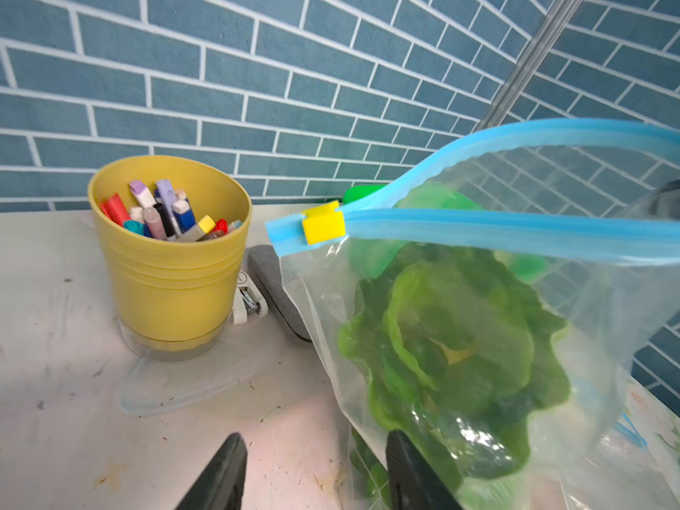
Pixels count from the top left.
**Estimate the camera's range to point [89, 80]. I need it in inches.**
12

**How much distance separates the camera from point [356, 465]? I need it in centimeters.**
28

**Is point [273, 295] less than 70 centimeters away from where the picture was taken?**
yes

